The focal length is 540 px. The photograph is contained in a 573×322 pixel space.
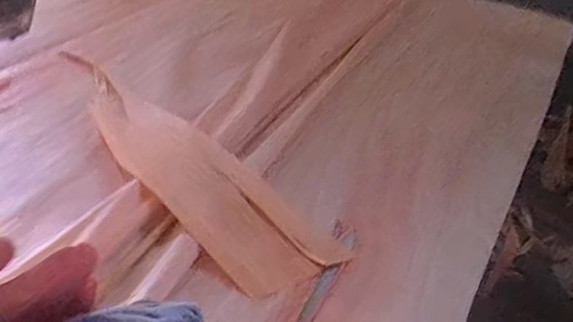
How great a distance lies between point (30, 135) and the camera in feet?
3.795

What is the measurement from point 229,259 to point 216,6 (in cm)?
110.3

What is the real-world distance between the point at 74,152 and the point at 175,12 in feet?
3.154

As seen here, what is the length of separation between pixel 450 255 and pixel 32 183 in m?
0.821

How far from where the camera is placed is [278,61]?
4.342 ft

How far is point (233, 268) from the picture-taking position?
906mm

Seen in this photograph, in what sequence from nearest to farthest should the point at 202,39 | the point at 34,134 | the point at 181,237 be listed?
the point at 181,237, the point at 34,134, the point at 202,39

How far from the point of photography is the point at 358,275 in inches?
34.65

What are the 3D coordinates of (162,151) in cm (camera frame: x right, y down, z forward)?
(-25.3, -2.0, 109.7)

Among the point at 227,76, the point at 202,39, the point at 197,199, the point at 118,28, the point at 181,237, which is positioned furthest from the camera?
the point at 118,28

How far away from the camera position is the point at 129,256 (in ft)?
3.028

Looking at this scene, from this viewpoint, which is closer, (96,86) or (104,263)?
(104,263)

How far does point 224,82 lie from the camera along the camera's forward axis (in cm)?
145.6

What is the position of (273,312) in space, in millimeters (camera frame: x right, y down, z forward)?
(-21, 236, 839)

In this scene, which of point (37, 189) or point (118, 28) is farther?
point (118, 28)

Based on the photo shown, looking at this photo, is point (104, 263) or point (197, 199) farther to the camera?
point (197, 199)

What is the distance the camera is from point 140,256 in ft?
3.049

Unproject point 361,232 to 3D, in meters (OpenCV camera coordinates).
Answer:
(0.139, 0.132, 0.996)

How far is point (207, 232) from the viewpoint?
0.955 meters

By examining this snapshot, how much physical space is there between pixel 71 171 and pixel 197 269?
384 mm

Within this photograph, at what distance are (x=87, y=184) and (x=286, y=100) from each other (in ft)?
1.643

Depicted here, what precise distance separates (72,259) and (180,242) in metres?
0.637

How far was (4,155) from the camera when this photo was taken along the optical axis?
1099 mm
